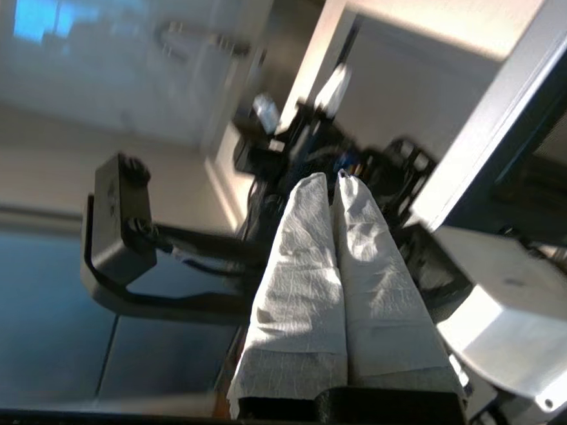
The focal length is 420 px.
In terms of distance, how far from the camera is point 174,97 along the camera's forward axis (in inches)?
60.61

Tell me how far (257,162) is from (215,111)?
3.407ft

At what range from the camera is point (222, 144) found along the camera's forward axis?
1.594m

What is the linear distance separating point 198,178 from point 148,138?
0.861 feet

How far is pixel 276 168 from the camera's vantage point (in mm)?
673

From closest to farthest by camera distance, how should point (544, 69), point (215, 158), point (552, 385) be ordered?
point (544, 69), point (552, 385), point (215, 158)

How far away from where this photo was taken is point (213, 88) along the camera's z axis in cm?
155.3

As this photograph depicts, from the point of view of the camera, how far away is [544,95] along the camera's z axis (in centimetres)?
25.3

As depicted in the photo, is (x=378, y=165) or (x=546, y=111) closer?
(x=546, y=111)

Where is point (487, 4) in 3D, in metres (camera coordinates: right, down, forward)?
(0.307, -0.313, 0.613)

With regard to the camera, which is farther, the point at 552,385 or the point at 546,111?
the point at 552,385

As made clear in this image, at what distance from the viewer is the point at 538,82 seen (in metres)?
0.248

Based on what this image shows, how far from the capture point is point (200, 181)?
1555mm

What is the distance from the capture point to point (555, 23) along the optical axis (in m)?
0.237

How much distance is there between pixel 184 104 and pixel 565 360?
143.1 centimetres

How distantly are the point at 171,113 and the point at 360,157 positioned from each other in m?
1.076

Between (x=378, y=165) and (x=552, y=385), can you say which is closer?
(x=552, y=385)

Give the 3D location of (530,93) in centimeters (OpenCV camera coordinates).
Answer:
(15.3, -7.4, 25.2)

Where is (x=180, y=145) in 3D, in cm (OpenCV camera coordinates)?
(-41.6, -27.3, 168.6)

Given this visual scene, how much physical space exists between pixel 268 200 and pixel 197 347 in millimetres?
955

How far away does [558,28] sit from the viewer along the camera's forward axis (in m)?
0.236

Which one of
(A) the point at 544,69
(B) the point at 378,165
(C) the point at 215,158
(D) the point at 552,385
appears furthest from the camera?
(C) the point at 215,158

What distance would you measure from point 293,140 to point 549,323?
16.54 inches
